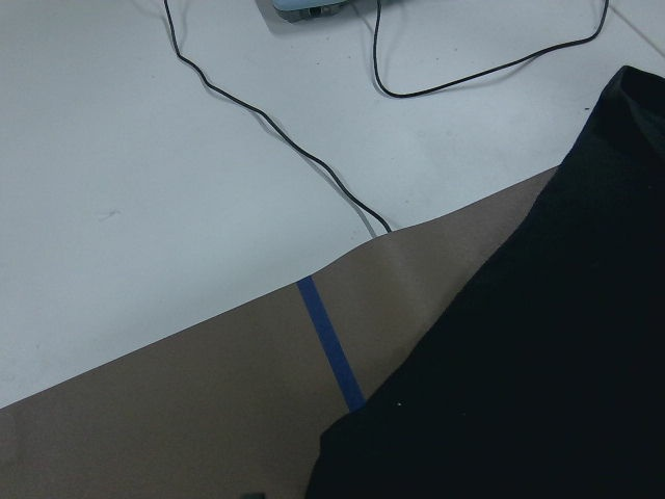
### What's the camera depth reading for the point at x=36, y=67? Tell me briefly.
Looks like 586 millimetres.

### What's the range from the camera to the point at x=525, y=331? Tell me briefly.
263 millimetres from the camera.

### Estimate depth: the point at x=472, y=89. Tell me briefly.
488 millimetres or so.

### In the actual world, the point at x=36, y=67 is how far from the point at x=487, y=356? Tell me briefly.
Somewhere around 619 millimetres.

